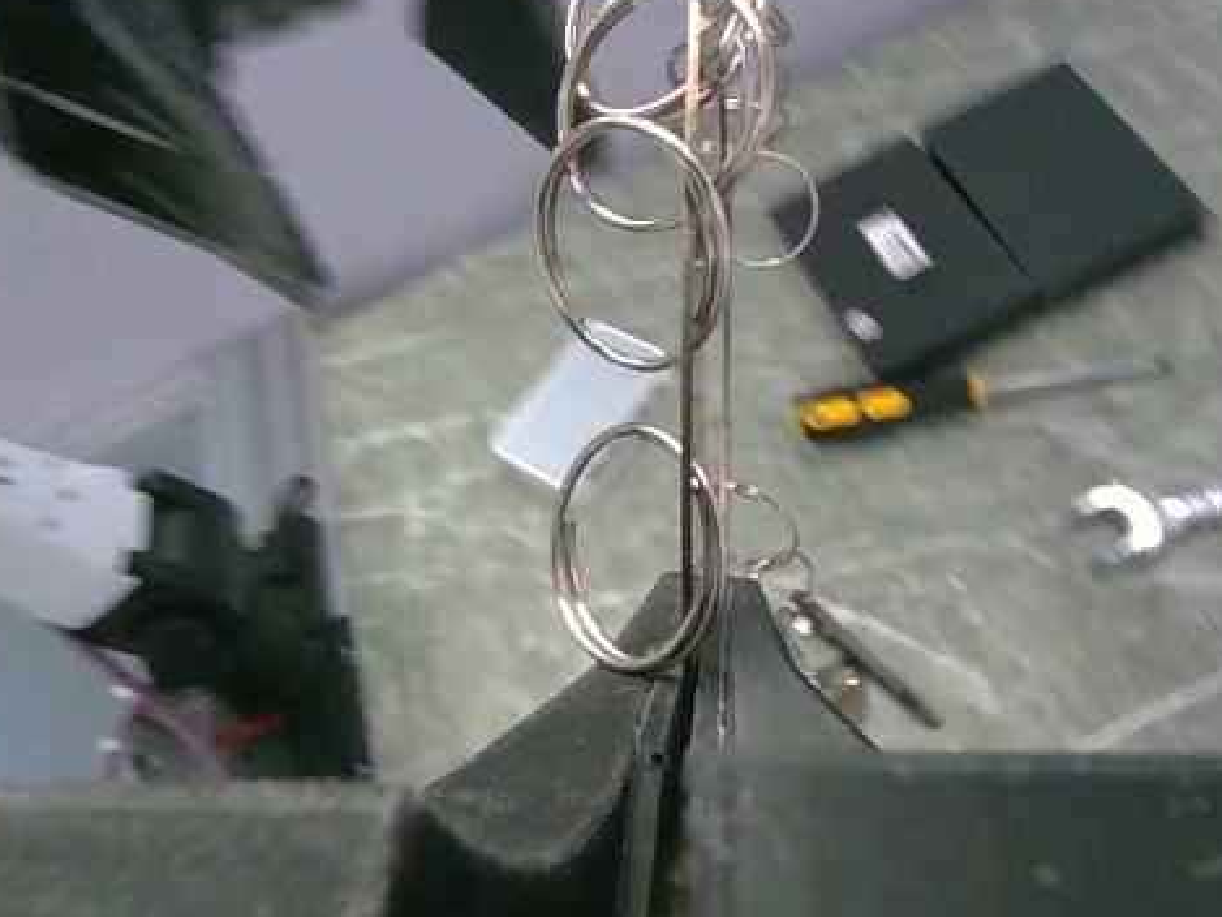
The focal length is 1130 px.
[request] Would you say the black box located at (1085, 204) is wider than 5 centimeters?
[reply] Yes
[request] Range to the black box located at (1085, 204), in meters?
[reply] 0.635 meters
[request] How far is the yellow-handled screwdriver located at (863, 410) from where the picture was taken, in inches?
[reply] 23.8 inches
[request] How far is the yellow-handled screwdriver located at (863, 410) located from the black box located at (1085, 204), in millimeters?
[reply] 176 millimeters
